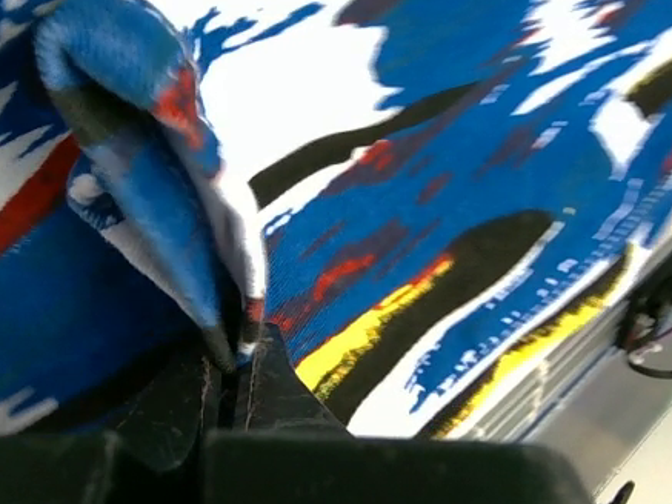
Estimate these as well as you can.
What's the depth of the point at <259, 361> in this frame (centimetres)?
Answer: About 11.0 cm from the camera.
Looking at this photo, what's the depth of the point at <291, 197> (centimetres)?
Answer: 15.6 cm from the camera.
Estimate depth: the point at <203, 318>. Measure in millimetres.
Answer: 115 mm, roughly.
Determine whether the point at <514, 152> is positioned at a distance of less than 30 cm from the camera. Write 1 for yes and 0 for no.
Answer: 1
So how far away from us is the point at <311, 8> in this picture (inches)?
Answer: About 5.2 in.
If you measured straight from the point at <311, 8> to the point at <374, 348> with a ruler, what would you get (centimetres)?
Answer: I'd say 13.1 cm.
